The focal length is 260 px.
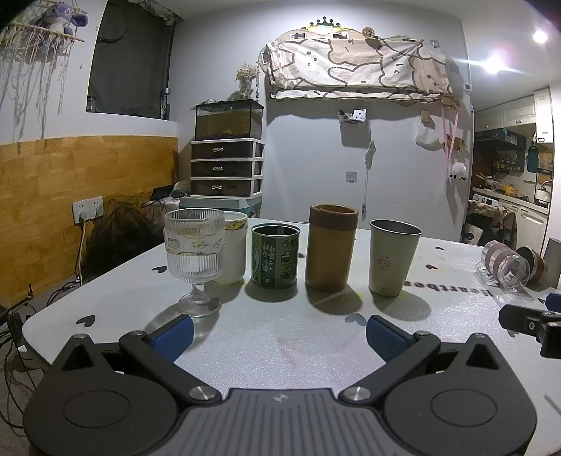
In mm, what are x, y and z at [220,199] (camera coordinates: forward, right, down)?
(1157, -273, -261)

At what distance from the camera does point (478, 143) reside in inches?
98.17

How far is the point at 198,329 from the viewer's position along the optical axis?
0.284m

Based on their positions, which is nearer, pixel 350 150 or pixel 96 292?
pixel 96 292

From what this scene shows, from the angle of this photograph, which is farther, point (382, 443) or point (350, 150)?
point (350, 150)

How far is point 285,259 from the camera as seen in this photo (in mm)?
374

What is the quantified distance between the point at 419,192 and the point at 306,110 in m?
0.711

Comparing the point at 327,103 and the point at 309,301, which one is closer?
the point at 309,301

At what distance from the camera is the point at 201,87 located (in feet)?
4.103

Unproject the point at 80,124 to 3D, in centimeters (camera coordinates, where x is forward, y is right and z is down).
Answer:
(71.7, -79.8, -52.6)

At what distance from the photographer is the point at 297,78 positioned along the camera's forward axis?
1.093 metres

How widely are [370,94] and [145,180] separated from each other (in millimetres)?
1204

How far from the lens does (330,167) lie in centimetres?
126.0

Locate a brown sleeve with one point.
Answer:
(533,263)

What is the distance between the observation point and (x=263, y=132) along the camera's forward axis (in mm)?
1273

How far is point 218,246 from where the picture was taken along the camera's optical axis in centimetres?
29.0

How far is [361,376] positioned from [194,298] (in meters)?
0.232

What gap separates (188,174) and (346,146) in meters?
0.911
